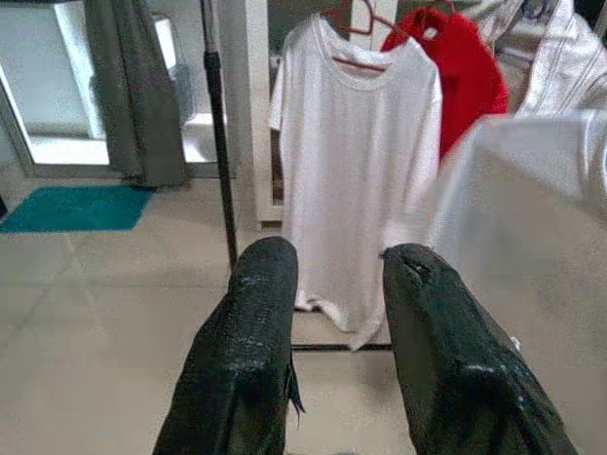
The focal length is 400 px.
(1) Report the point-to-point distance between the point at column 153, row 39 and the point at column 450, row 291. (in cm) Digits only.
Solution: 148.1
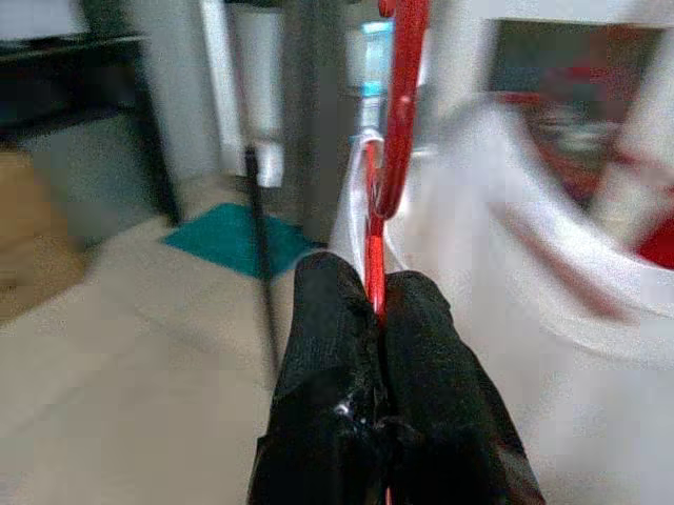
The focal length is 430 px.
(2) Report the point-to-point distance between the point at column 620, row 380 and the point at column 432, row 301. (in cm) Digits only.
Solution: 20.7
